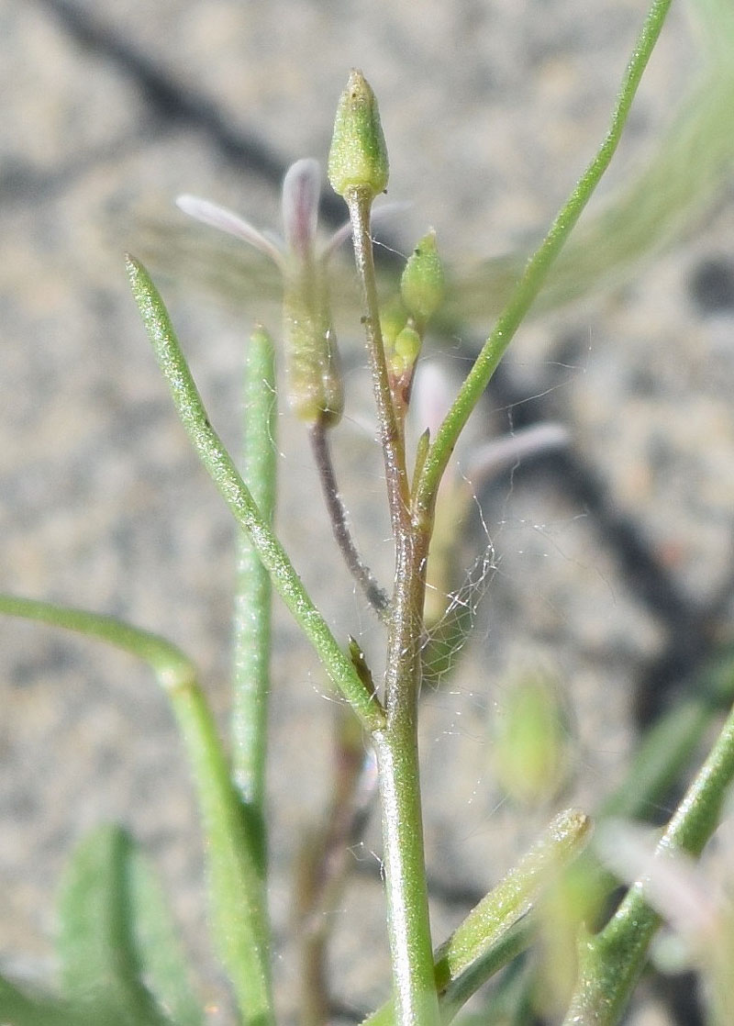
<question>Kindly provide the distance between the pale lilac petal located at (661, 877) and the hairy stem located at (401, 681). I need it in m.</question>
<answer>approximately 0.012 meters</answer>
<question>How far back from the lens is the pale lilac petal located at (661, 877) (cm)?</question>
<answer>approximately 6.6 centimeters</answer>
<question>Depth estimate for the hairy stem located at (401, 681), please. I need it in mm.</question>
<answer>approximately 66 millimeters</answer>
